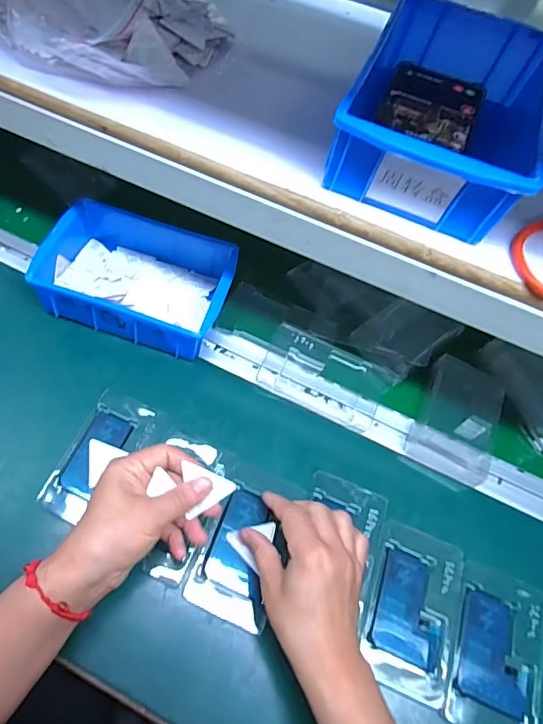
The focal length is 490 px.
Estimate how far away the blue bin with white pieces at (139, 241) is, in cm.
56.0
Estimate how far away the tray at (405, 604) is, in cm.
42.8
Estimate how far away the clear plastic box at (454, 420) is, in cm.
51.8
